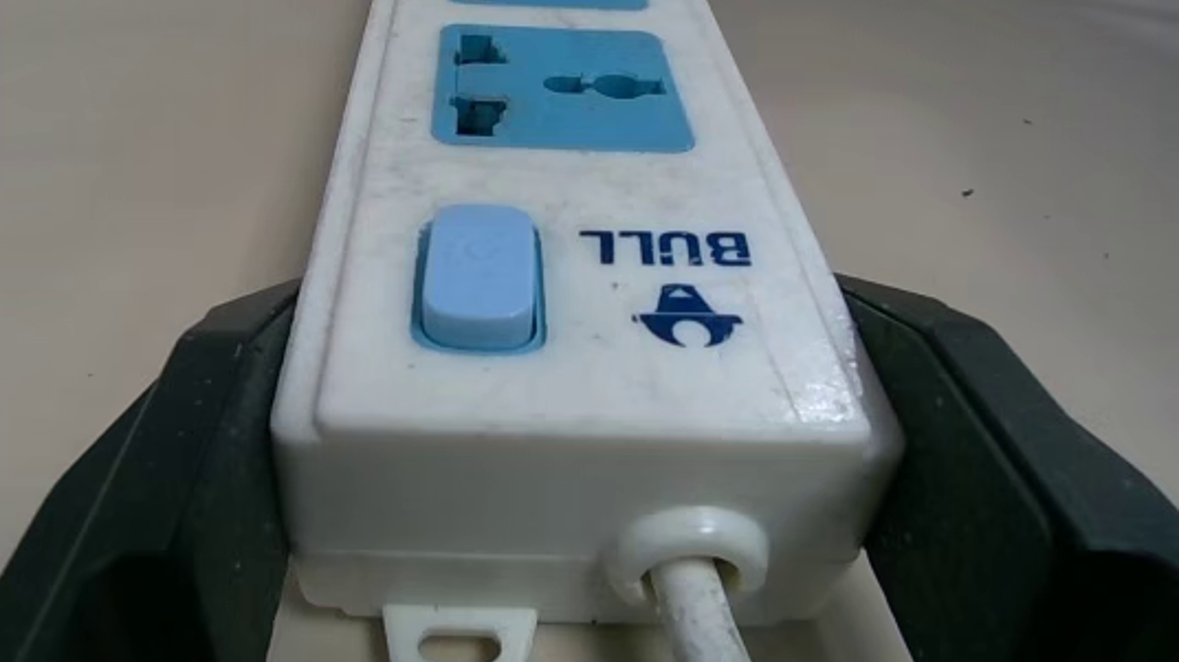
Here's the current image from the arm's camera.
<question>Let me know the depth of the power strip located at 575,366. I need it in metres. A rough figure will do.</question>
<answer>0.08 m, roughly.</answer>
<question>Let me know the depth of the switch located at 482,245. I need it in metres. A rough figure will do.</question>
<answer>0.08 m, roughly.</answer>
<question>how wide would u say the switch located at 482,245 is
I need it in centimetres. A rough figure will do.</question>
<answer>roughly 1 cm</answer>
